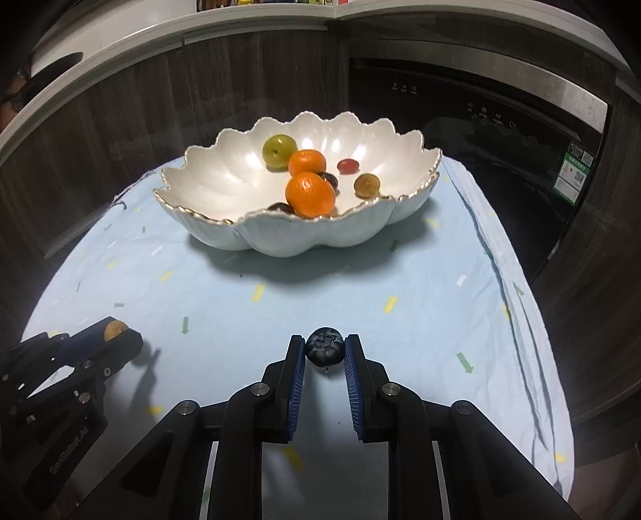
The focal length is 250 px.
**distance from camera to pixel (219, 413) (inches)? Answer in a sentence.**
The estimated depth of pixel (219, 413) from the camera is 2.5 inches.

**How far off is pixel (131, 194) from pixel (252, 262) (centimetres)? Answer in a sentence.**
The direct distance between pixel (252, 262) and pixel (131, 194) works out to 32.1 centimetres.

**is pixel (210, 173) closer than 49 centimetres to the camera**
yes

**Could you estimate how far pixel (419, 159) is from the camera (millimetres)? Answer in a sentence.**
Pixel (419, 159) lies at roughly 219 millimetres from the camera.

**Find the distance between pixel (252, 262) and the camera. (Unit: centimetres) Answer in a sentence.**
The estimated depth of pixel (252, 262) from the camera is 20.1 centimetres.

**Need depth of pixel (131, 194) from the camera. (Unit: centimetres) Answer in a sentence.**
The camera is separated from pixel (131, 194) by 31.3 centimetres.

